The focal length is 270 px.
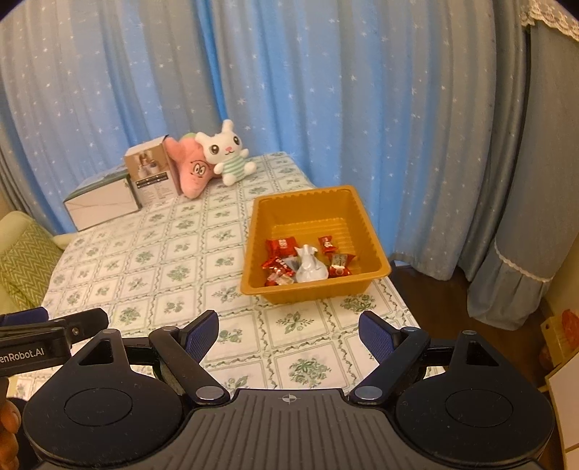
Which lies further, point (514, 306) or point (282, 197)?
point (514, 306)

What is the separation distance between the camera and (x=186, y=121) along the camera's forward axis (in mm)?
885

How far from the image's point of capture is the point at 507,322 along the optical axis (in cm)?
98.1

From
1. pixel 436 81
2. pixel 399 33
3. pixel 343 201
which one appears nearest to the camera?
pixel 343 201

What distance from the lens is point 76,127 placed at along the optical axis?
2.805 feet

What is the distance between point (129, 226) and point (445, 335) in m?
1.35

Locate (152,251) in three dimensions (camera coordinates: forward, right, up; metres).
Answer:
(0.586, -0.319, -0.003)

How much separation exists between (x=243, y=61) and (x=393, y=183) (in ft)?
2.55

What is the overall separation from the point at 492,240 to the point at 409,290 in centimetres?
50.9

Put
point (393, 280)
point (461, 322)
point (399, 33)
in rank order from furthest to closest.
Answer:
point (393, 280) → point (461, 322) → point (399, 33)

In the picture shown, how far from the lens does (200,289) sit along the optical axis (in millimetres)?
477

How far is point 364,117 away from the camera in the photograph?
86.9cm

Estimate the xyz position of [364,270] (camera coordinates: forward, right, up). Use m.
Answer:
(0.443, 0.127, -0.034)

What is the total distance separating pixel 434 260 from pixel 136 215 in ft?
4.40

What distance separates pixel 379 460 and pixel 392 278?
1.46 metres

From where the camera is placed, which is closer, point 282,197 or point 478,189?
point 282,197

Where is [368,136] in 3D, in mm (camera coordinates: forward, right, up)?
(910, 295, 420)

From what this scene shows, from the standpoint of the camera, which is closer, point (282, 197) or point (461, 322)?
point (282, 197)

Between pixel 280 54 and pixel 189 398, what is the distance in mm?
1001

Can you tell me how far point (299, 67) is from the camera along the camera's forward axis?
0.80m

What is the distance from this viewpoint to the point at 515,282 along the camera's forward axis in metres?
0.87

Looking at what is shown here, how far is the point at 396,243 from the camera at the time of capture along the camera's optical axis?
134.5cm

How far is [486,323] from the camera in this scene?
1067mm
